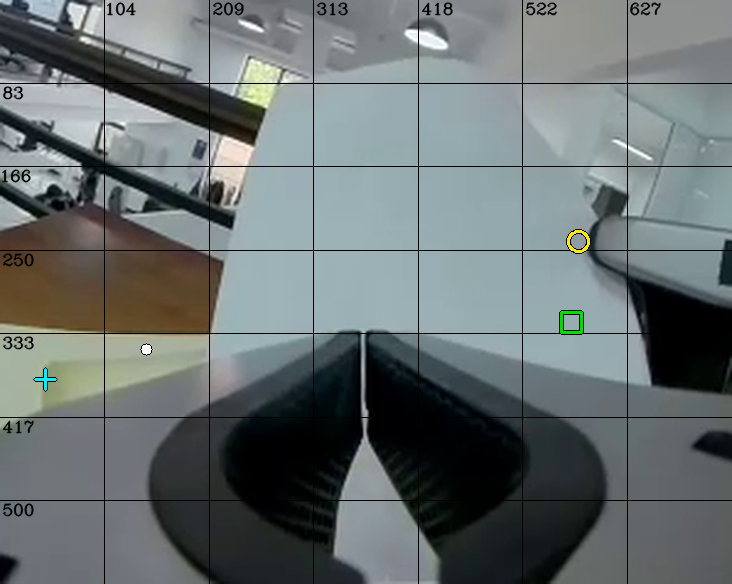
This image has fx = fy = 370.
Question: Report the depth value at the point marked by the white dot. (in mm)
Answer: 328 millimetres

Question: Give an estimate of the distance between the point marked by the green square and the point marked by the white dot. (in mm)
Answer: 337 millimetres

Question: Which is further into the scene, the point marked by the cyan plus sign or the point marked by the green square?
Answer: The point marked by the cyan plus sign

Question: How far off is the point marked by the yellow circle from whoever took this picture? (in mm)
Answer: 175 millimetres

